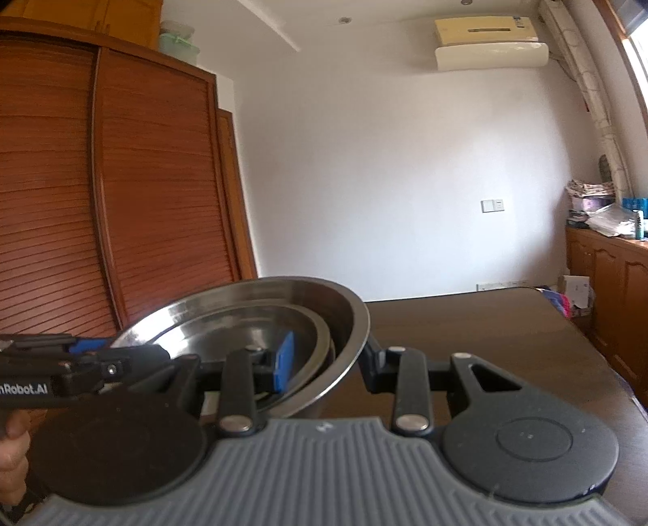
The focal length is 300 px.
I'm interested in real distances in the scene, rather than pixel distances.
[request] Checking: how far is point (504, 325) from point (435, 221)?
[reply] roughly 176 cm
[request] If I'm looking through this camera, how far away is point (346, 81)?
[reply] roughly 194 cm
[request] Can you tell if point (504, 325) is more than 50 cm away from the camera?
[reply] no
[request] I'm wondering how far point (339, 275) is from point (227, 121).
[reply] roughly 156 cm
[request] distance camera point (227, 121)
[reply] roughly 215 cm
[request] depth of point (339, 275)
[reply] roughly 229 cm
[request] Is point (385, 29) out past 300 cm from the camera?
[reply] no
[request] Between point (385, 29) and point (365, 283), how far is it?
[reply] roughly 201 cm
